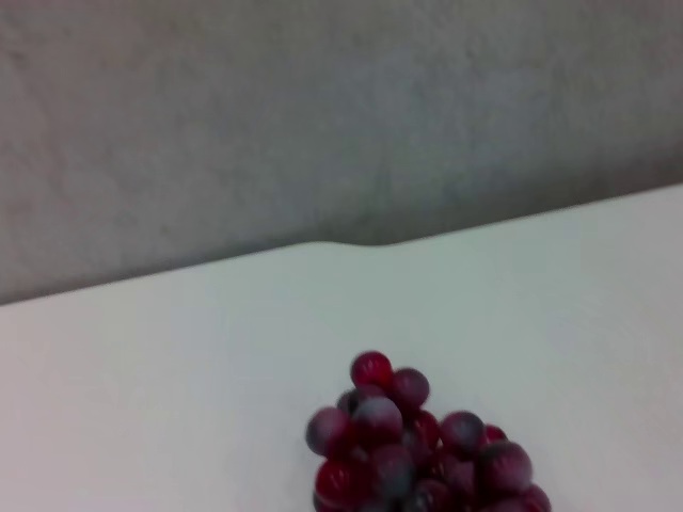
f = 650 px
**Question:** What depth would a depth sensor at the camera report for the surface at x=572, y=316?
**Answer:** Approximately 35.2 cm.

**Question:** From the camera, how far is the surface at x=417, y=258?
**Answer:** Approximately 40.5 cm.

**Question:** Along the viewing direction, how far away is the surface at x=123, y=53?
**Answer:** Approximately 34.3 cm.

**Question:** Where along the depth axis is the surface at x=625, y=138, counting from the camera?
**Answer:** Approximately 49.1 cm.

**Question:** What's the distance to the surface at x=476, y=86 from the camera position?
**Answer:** Approximately 42.2 cm.

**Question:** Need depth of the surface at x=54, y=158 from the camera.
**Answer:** Approximately 36.2 cm.

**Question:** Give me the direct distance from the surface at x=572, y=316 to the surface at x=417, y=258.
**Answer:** Approximately 9.8 cm.

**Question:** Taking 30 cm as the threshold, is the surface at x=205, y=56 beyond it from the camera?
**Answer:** Yes.

